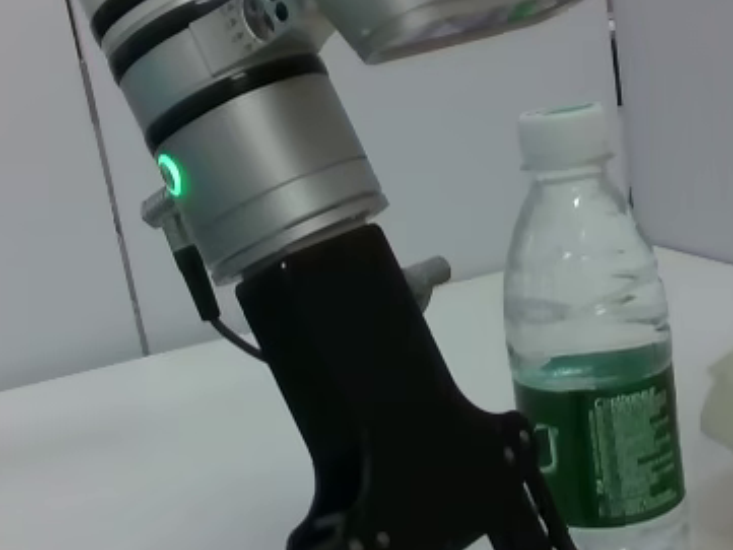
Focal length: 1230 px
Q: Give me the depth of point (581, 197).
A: Point (581, 197) appears at a camera distance of 0.432 m.
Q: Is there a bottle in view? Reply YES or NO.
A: YES
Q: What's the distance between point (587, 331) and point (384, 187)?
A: Between point (587, 331) and point (384, 187), the distance is 0.508 m.
